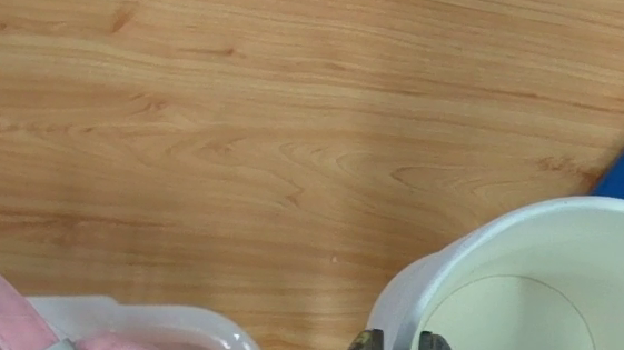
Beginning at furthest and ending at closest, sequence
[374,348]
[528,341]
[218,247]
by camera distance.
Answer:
1. [218,247]
2. [528,341]
3. [374,348]

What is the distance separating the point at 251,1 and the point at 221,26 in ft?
0.071

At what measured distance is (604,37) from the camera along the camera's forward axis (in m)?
0.415

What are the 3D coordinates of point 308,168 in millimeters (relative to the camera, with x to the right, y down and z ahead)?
(-1, -3, 406)

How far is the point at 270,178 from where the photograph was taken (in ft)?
1.329

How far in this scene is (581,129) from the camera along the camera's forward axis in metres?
0.408

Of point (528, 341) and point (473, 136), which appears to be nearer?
point (528, 341)

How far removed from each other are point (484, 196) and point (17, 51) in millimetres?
265

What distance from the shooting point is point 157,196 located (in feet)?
1.327

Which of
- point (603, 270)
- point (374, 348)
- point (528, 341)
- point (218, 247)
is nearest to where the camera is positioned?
point (374, 348)

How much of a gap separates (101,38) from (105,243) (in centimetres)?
11.1

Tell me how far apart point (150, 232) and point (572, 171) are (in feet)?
0.781

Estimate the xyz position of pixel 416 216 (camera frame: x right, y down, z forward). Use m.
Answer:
(0.059, 0.023, 0.401)

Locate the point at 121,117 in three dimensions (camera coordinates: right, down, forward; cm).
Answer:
(-10.1, -3.0, 41.1)

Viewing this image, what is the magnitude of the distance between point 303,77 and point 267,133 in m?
0.037

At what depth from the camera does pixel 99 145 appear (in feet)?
1.341

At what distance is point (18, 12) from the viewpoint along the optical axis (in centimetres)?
41.9

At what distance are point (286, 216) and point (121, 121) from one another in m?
0.102

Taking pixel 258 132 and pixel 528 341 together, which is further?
pixel 258 132

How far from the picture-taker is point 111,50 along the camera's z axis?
41.6 cm

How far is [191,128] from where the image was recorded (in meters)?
0.410

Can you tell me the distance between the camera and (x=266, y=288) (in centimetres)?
39.7

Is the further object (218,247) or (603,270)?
(218,247)
